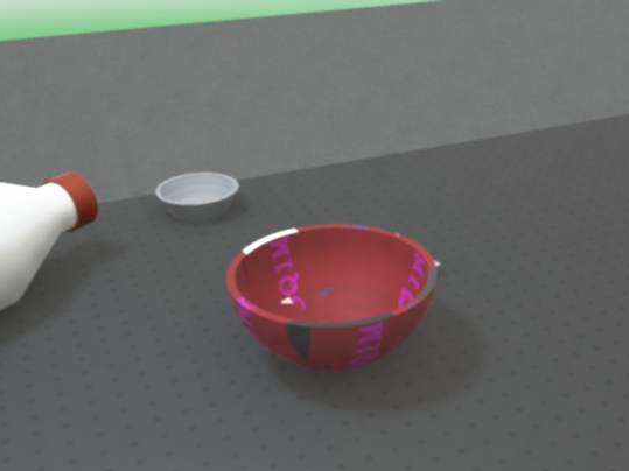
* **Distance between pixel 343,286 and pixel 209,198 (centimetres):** 17
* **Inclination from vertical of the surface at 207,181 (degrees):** 25
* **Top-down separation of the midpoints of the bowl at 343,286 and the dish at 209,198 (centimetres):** 18
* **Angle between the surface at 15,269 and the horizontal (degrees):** 84
